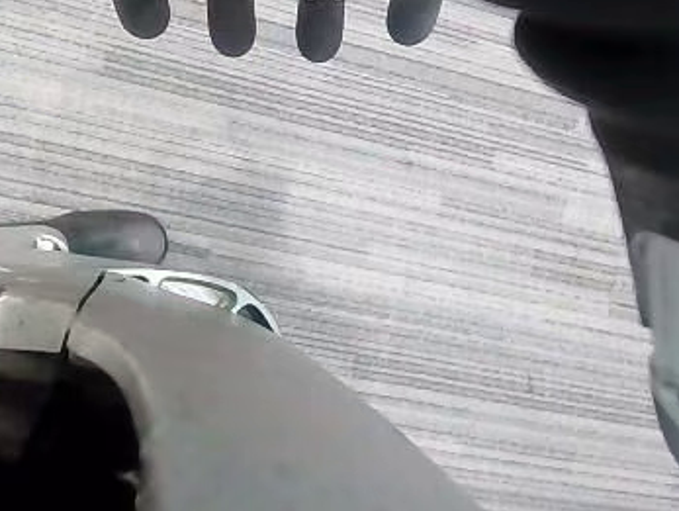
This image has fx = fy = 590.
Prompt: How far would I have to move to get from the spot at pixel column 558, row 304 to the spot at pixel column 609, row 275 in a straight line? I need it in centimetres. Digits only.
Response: 7.0

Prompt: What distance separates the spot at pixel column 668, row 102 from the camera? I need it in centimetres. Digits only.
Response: 6.4

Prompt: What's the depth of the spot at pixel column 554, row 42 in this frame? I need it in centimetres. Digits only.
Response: 7.1

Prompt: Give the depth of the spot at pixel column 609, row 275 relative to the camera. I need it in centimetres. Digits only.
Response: 70.3

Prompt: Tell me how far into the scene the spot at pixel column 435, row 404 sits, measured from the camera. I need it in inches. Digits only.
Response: 26.5

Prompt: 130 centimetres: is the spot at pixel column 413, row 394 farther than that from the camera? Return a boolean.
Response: False

